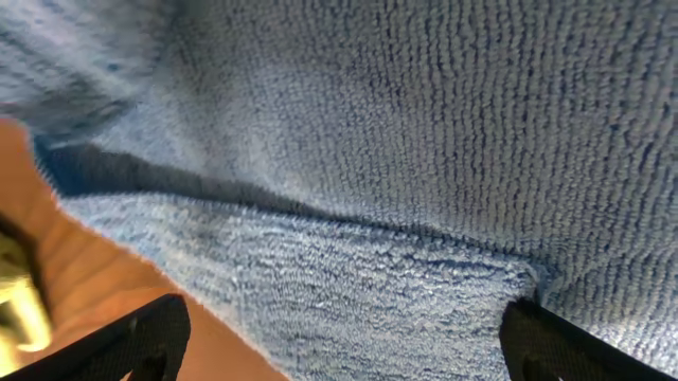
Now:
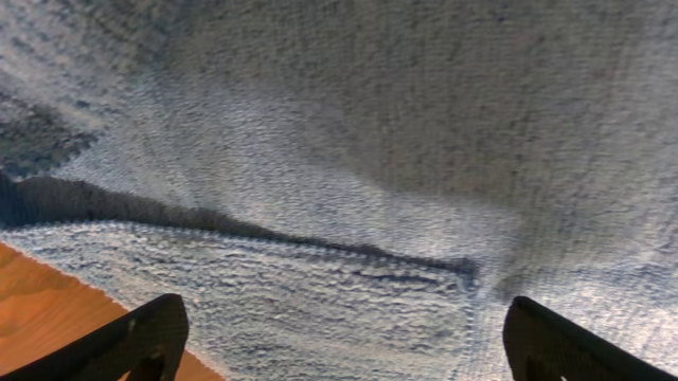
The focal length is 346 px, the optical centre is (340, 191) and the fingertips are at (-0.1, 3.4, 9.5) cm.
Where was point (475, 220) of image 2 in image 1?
[554, 191]
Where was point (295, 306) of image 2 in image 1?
[339, 292]
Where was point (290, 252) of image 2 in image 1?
[332, 232]
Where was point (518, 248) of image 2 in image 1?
[615, 228]
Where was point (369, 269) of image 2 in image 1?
[422, 252]
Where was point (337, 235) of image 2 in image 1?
[383, 211]
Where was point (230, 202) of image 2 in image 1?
[266, 173]
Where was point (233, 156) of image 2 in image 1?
[265, 119]
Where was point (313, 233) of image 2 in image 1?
[356, 208]
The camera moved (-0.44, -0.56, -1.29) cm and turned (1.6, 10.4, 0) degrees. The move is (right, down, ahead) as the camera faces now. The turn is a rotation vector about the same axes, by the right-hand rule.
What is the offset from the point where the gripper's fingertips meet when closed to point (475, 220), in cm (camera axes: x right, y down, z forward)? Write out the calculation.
Match in image 1: (554, 191)
Lens distortion: small
With the camera's turn undone = (554, 191) rotated by (-1.6, -10.4, 0) degrees = (475, 200)
Parallax in y = 200 - 220 = -20 px
Pixels from centre = 200 - 191 = 9 px
Depth = (focal length * move down - pixels from centre * move ahead) / parallax = (346 * (-0.56) - 9 * (-1.29)) / (-20) = (-193.76 - (-11.61)) / (-20) = -182.15 / (-20) = 9.1 cm
Right of the camera = (x - centre x) * depth / focal length = (475 - 340) * 9.1 / 346 = 3.6 cm
Down from the camera = (y - centre y) * depth / focal length = (220 - 191) * 9.1 / 346 = 0.8 cm
Offset = (right, down, depth) - fingertips = (3.6, 0.8, 9.1) - (-0.1, 3.4, 9.5) = (3.7, -2.6, -0.4) cm
If I closed now, would that point be between the fingertips? no
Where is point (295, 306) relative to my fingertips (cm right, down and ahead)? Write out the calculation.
Match in image 1: (339, 292)
Lens distortion: small
With the camera's turn undone = (339, 292) rotated by (-1.6, -10.4, 0) degrees = (275, 304)
Parallax in x = 275 - 295 = -20 px
Pixels from centre = 275 - 340 = -65 px
Depth = (focal length * move right - pixels from centre * move ahead) / parallax = (346 * (-0.44) - (-65) * (-1.29)) / (-20) = (-152.24 - 83.85) / (-20) = -236.09 / (-20) = 11.8 cm
Right of the camera = (x - centre x) * depth / focal length = (295 - 340) * 11.8 / 346 = -1.5 cm
Down from the camera = (y - centre y) * depth / focal length = (306 - 191) * 11.8 / 346 = 3.9 cm
Offset = (right, down, depth) - fingertips = (-1.5, 3.9, 11.8) - (-0.1, 3.4, 9.5) = (-1.4, 0.5, 2.3) cm
If I closed now, would that point be between the fingertips? no
